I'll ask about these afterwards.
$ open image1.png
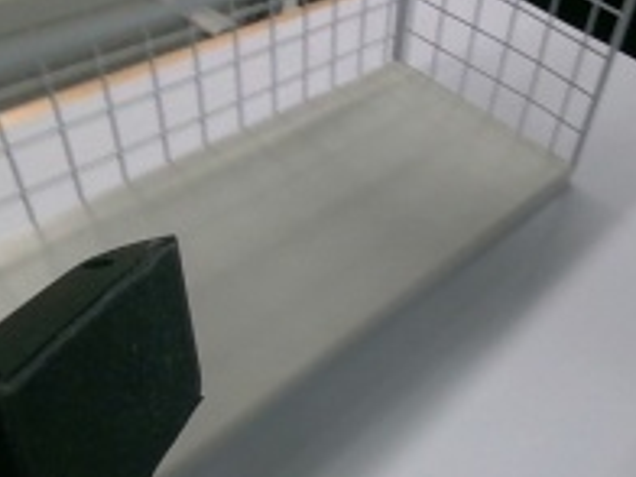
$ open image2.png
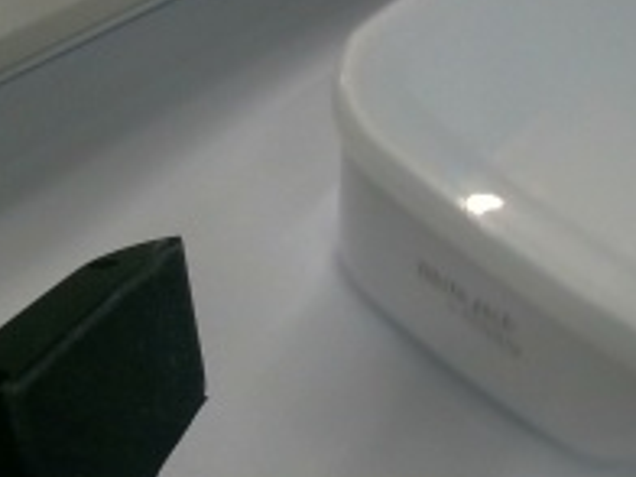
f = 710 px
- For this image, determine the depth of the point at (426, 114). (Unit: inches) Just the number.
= 5.5
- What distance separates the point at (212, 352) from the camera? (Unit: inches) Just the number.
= 7.1
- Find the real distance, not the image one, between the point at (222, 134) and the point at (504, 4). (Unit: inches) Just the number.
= 3.8
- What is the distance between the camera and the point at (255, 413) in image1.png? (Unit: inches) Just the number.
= 11.9
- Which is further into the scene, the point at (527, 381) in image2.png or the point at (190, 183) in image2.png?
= point at (190, 183) in image2.png
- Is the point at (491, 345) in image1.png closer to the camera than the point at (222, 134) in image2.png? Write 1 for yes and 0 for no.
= 0
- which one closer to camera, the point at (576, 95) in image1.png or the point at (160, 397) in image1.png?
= point at (160, 397) in image1.png
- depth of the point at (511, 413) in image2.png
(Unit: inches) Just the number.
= 6.7
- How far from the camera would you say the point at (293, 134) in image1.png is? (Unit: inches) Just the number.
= 17.2
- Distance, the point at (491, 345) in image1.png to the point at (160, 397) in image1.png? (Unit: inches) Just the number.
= 10.8
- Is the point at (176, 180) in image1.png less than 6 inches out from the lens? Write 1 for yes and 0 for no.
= 0
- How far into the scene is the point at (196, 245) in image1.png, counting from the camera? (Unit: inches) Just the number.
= 14.5
